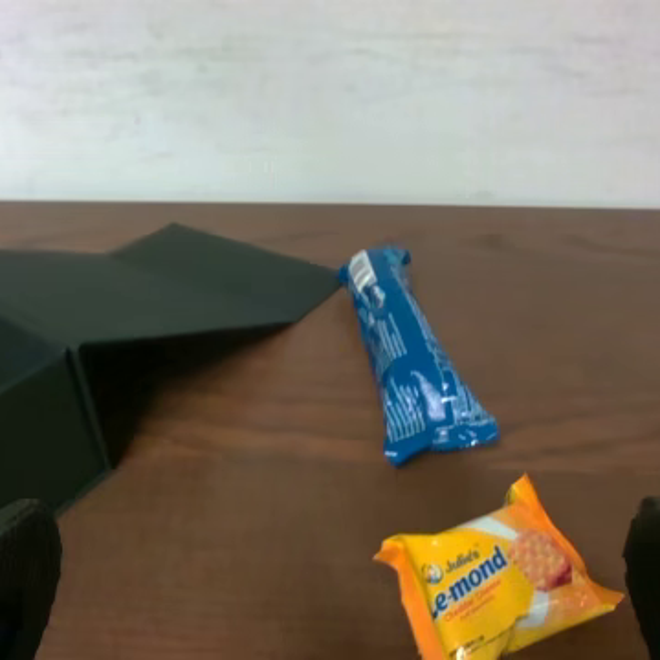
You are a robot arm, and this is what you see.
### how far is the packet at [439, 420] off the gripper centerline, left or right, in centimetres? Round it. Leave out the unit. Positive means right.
5

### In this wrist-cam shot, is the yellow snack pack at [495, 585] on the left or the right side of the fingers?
right

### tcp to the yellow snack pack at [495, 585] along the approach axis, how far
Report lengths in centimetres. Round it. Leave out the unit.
10

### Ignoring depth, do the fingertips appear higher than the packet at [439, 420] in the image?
no

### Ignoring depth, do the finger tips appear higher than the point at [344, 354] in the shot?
no

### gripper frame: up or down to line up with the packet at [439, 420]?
down

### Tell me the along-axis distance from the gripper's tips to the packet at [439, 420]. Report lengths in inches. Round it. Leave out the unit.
7

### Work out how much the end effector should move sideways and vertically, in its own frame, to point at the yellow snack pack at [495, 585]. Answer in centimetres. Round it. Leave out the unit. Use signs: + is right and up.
[6, -12]

